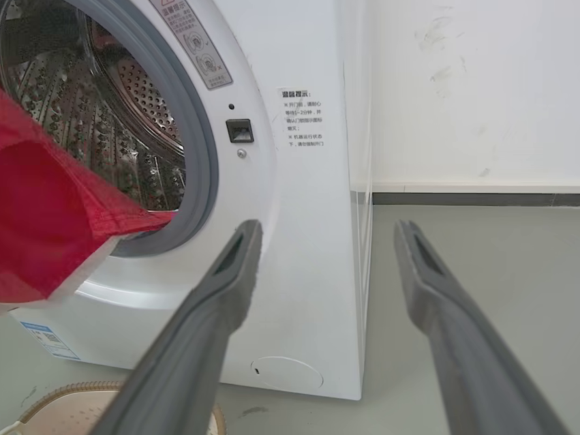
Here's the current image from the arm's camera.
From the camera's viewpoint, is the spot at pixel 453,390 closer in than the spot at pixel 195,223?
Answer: yep
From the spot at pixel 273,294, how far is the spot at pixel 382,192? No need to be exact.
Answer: I get 66 cm.
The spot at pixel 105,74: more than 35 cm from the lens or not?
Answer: yep
